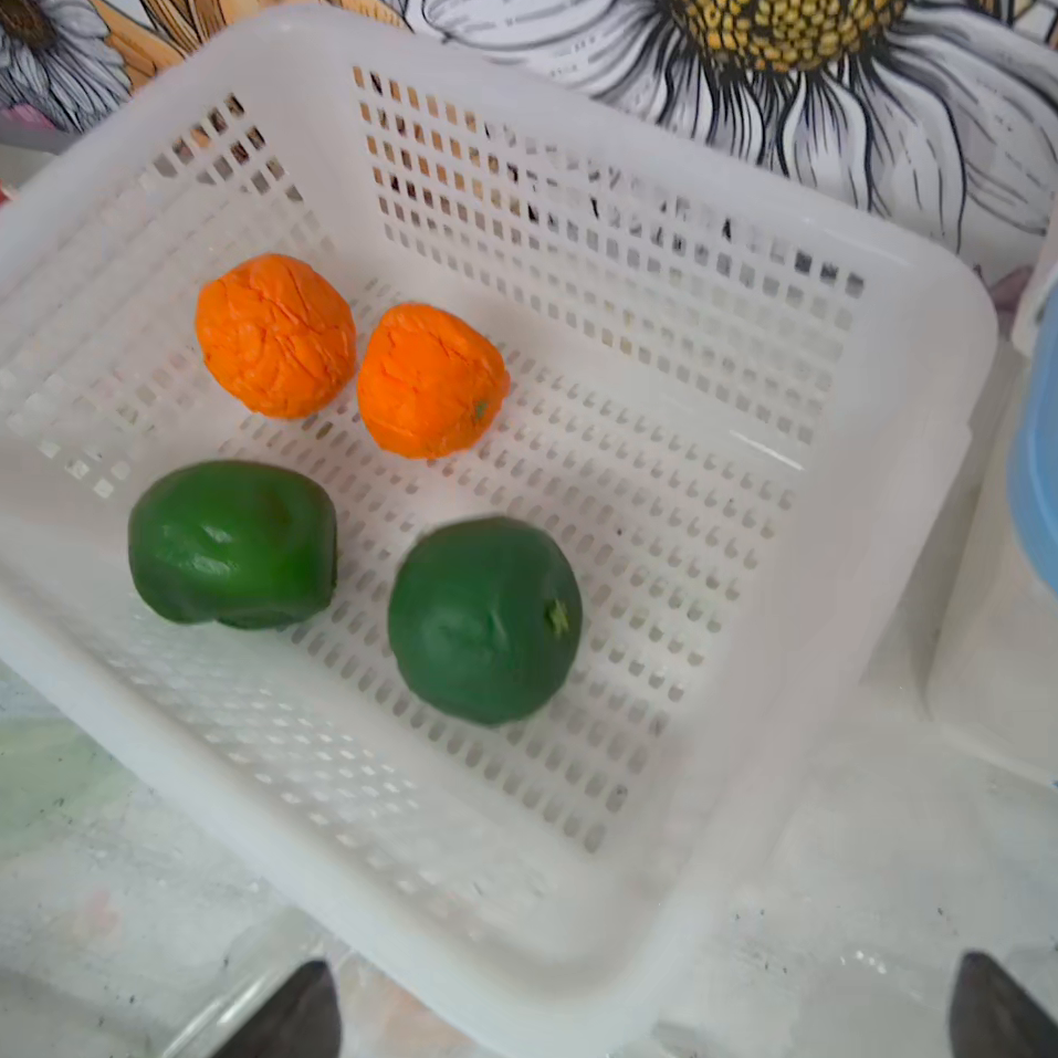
**Question:** Sweeping your eyes right to left across the picture, which one do you see second, the green fruit @ (485, 611) or the orange fruit @ (272, 312)?
**Answer:** The orange fruit.

**Question:** A box must be placed so both the green fruit @ (485, 611) and the orange fruit @ (272, 312) are to its right in the image. Which one should it sit just beside, the orange fruit @ (272, 312) or the green fruit @ (485, 611)?
**Answer:** The orange fruit.

**Question:** If the robot turned its wrist camera as little as possible so that the white basket @ (743, 345) just slipped out of view, would it turn left or right?
**Answer:** Left.

